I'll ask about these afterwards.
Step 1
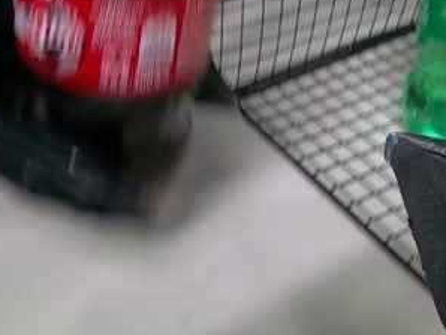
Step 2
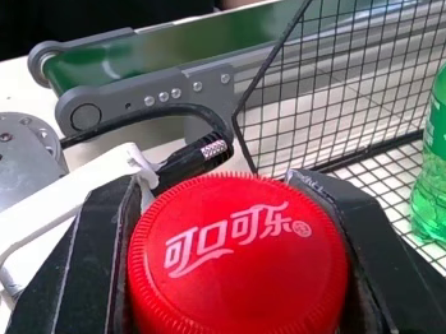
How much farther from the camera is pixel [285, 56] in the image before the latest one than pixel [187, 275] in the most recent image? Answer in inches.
11.8 inches
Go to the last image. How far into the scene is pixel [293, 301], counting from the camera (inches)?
approximately 2.6 inches
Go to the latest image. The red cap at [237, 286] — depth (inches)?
approximately 2.6 inches
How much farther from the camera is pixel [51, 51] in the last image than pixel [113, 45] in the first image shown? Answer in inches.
8.6 inches
